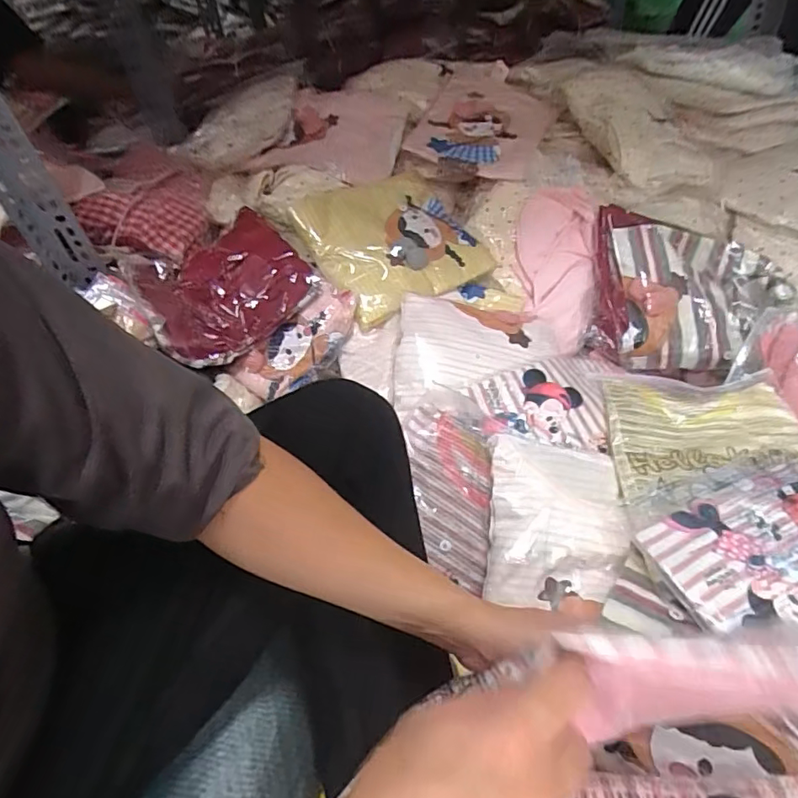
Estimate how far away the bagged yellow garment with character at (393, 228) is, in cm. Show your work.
Edges: (292, 206), (494, 265)
Actual size ~ 31.8 cm
Apparent size = sqrt((494 - 292)**2 + (265 - 206)**2) = 210 px
Focal length ~ 530 px
Depth = focal length * actual size / apparent size = 530 * 31.8 / 210 = 80.3 cm
